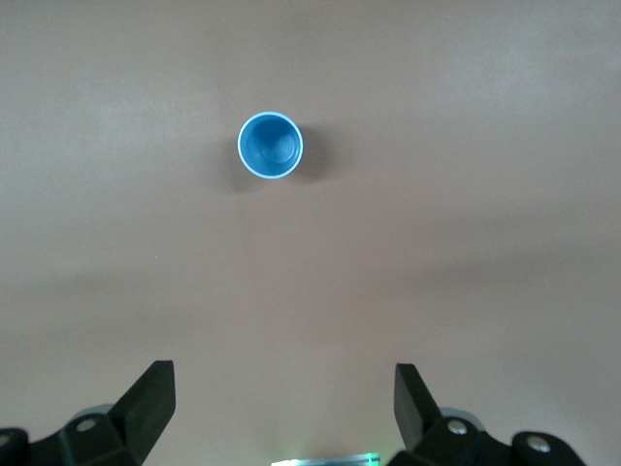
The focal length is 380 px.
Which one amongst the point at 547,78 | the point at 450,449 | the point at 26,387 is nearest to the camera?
the point at 450,449

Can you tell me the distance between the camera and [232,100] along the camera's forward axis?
540mm

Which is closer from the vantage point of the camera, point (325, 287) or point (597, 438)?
point (325, 287)

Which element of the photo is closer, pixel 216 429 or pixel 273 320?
pixel 273 320

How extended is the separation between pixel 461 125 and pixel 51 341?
74.1 centimetres

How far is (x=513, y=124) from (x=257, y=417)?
629mm

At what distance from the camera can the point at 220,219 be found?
22.77 inches

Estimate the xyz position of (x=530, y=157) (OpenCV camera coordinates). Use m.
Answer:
(0.323, -0.114, 0.555)

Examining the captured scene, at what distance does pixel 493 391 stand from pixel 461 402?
0.187 ft

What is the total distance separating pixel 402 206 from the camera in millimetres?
572

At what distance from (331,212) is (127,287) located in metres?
0.350

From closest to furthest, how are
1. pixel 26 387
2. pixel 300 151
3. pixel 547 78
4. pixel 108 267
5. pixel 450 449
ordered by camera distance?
pixel 450 449
pixel 300 151
pixel 547 78
pixel 108 267
pixel 26 387

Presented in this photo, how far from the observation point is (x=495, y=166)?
55.8 cm

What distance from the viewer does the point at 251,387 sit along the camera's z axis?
64.0cm

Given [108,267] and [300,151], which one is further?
[108,267]

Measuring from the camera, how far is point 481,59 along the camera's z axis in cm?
52.6

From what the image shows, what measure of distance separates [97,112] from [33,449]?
0.556 meters

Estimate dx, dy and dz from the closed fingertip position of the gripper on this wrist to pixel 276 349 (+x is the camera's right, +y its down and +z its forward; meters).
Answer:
(-0.051, 0.131, 0.460)

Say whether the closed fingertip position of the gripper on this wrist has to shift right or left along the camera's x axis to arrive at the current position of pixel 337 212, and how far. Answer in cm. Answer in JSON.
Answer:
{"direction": "right", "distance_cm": 4.8}

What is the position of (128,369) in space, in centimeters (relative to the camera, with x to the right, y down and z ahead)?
(-31.4, 23.0, 63.4)

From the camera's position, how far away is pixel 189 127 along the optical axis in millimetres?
549

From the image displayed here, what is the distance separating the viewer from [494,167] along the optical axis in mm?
558

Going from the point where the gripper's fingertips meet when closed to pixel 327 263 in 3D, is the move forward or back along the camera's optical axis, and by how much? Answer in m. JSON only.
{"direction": "forward", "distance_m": 0.428}

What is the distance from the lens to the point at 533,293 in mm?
600

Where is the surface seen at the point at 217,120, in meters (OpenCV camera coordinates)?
(-0.139, -0.166, 0.546)

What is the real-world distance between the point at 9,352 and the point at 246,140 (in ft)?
1.817

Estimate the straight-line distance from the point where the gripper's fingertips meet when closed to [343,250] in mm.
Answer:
429
